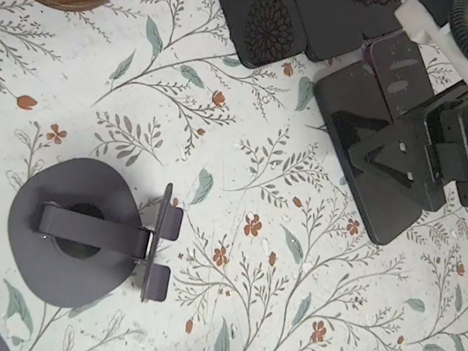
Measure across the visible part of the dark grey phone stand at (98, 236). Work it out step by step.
Real size ≈ 9.0 cm
Opposite edges: (9, 218), (156, 249)
Apparent size = √((156 - 9)² + (249 - 218)²) = 150 px
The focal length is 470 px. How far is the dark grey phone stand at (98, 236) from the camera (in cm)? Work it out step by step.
Distance = focal length · real size / apparent size = 470 · 9.0 / 150 = 28.2 cm
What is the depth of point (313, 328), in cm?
36.9
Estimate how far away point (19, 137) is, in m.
0.29
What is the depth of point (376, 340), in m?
0.40
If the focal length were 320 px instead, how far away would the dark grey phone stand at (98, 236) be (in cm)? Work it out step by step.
Distance = focal length · real size / apparent size = 320 · 9.0 / 150 = 19.2 cm
